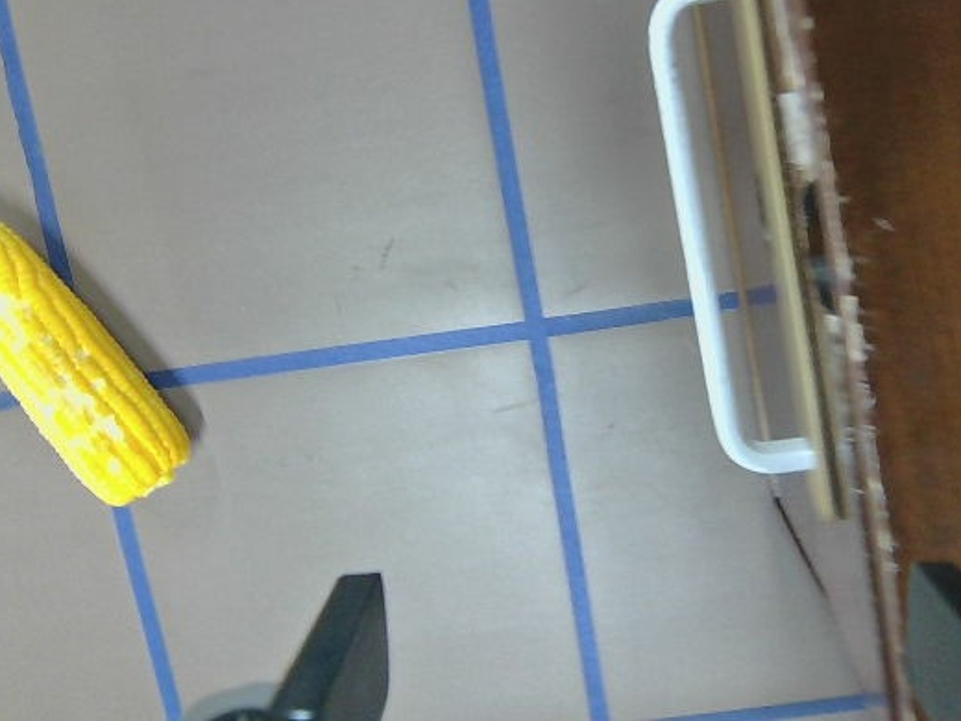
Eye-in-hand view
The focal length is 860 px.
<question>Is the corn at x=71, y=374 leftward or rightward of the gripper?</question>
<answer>Left.</answer>
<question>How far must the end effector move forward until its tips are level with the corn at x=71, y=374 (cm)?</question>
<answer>Around 25.8 centimetres.</answer>
